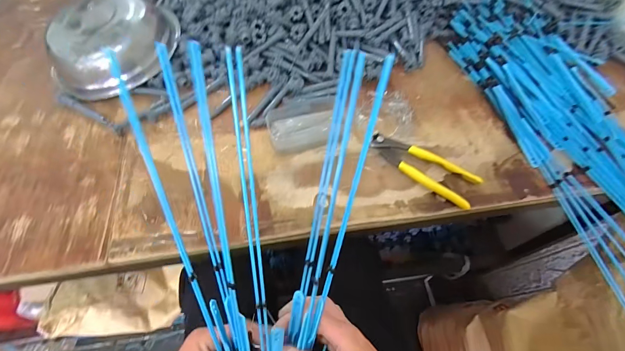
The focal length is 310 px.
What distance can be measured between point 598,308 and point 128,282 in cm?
93.5

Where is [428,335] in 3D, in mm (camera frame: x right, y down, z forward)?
(360, 499, 952)

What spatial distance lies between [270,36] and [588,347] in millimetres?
757

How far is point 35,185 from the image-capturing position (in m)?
0.425

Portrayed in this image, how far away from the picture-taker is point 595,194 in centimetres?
44.5

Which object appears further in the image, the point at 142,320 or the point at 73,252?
the point at 142,320

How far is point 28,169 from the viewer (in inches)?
17.26

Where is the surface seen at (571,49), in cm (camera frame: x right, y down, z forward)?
(48.5, -23.7, 57.3)

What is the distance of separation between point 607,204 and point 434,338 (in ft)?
2.135

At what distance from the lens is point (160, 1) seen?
24.22 inches

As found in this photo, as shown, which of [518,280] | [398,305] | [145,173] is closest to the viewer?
[145,173]

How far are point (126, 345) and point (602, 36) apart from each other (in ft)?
5.049

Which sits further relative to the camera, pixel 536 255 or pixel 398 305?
pixel 398 305

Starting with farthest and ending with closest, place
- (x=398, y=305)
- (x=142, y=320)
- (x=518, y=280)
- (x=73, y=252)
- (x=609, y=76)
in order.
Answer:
(x=398, y=305) → (x=518, y=280) → (x=142, y=320) → (x=609, y=76) → (x=73, y=252)

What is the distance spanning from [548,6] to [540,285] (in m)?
0.742

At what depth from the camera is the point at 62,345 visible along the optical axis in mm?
1025

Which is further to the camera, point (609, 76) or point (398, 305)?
point (398, 305)

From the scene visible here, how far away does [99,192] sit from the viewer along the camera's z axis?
0.422m

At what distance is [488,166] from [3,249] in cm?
66.3

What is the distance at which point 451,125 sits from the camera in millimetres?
498

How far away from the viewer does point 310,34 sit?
21.38 inches

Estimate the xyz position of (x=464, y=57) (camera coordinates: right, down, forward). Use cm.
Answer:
(27.7, -21.4, 55.6)

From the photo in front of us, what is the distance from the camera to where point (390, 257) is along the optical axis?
117.2 cm
